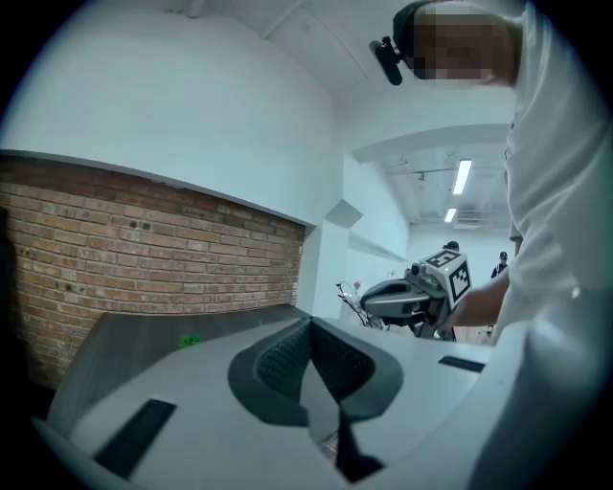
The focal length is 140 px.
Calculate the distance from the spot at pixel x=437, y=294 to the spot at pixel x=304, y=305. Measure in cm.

105.0 cm

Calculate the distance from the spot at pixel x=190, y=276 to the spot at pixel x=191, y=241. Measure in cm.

18.3 cm

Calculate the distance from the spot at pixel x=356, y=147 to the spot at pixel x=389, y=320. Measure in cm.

132.9 cm

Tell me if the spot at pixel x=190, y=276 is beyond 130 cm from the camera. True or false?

false

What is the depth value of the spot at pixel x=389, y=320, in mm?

220 mm

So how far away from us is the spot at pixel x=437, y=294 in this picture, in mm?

170 mm

